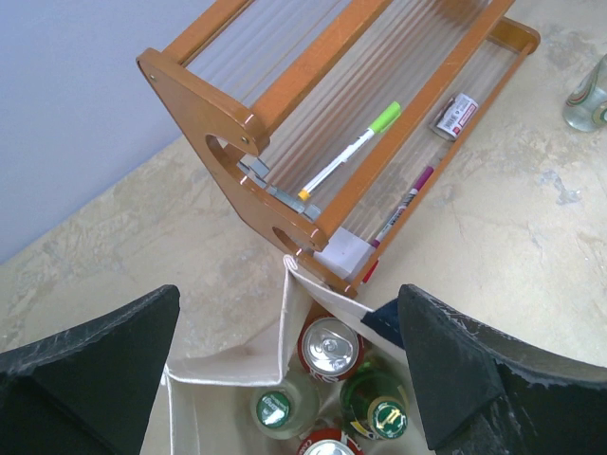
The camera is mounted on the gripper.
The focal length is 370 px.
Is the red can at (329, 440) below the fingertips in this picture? Yes.
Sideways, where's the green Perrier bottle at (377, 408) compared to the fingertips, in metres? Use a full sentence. The left-right offset of the green Perrier bottle at (377, 408) with respect to the end effector is 0.06 metres to the right.
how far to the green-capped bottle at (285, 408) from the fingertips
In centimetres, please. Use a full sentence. The distance separating the green-capped bottle at (285, 408) from the fingertips is 18 centimetres.
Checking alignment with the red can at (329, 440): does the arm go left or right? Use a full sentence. Aligning the TCP with the red can at (329, 440) requires a shift to the right.
